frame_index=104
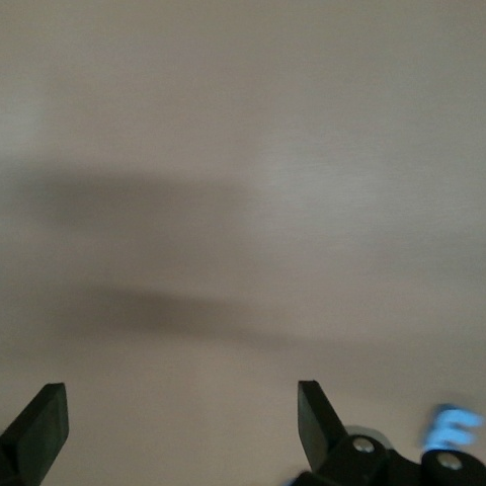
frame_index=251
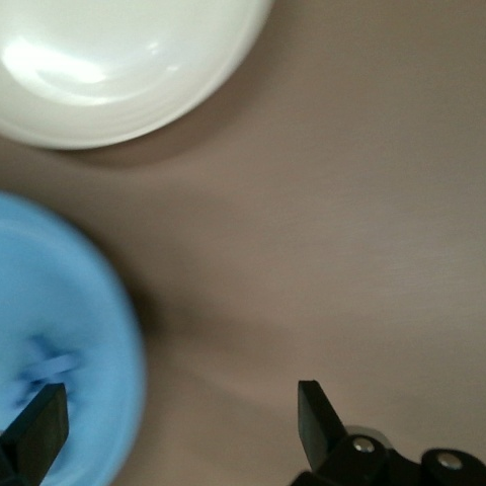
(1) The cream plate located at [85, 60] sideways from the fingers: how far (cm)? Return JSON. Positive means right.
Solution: {"right_cm": -6.3}
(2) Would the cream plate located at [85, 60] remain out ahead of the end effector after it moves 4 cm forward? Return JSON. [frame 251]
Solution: {"answer": true}
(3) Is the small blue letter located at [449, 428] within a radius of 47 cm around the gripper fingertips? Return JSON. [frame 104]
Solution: {"answer": true}
